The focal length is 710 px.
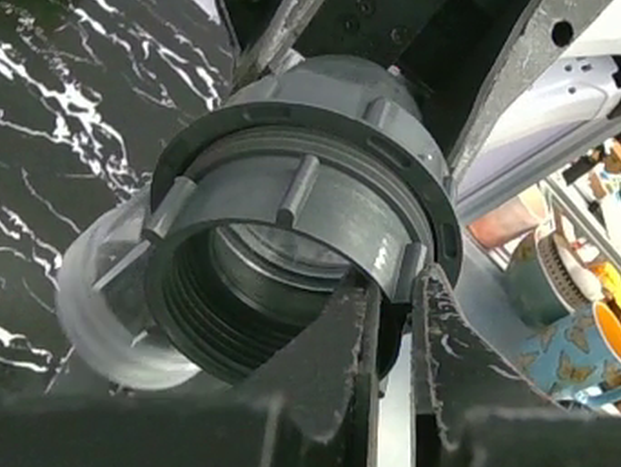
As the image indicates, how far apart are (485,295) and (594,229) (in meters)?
0.59

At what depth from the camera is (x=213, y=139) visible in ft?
0.45

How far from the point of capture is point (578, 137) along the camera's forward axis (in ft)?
2.66

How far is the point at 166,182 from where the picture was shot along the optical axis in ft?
0.47

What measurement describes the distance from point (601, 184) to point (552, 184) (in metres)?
0.25

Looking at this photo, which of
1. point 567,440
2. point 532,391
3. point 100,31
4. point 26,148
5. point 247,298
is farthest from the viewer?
point 100,31

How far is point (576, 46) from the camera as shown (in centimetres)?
42.5

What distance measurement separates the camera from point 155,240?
0.436 ft

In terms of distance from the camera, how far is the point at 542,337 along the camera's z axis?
2.742 feet

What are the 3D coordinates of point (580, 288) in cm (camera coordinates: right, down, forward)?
(33.5, 6.8, 85.0)

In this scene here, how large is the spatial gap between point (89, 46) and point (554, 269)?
23.28 inches

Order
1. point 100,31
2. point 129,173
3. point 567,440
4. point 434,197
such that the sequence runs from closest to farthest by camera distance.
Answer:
point 567,440 < point 434,197 < point 129,173 < point 100,31

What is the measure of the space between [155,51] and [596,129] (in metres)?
0.50

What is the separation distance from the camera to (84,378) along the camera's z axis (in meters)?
0.44

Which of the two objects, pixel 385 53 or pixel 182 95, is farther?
pixel 182 95

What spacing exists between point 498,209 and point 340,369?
86.1cm

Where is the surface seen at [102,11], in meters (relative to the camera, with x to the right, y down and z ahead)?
(-0.176, -0.190, 0.618)

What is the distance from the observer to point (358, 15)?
210 mm

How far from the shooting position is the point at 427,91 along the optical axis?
0.22 m

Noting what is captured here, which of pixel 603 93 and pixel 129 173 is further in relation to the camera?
pixel 129 173

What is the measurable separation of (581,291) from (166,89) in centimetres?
54.8

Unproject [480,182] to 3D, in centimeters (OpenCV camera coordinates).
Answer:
(21.7, -6.5, 88.4)

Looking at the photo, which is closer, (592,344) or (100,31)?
(100,31)
